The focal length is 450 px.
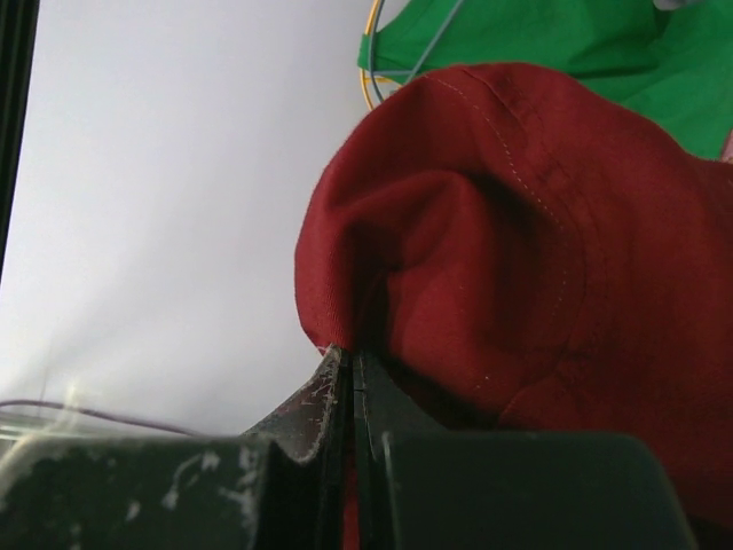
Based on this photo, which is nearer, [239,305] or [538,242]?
[538,242]

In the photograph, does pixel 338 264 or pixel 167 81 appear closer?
pixel 338 264

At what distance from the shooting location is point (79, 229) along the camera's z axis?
721mm

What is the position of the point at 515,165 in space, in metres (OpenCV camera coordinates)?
(0.054, -0.041, 0.160)

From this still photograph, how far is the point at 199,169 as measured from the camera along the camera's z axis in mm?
715

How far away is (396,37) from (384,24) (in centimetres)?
2.7

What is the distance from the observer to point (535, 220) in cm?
16.5

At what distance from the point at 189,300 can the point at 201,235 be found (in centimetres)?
12.2

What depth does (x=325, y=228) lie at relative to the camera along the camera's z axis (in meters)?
0.156

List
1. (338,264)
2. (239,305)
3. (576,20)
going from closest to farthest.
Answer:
(338,264) < (576,20) < (239,305)

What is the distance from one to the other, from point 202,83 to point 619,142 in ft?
2.192

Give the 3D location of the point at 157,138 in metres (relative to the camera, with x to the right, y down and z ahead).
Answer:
(-0.324, -0.218, 0.692)

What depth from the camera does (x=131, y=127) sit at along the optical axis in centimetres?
68.2

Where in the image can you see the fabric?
[515, 241]

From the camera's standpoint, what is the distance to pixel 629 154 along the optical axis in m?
0.154

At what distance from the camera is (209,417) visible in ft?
2.867

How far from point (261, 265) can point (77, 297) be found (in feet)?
1.038

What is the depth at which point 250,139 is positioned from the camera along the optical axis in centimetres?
71.1
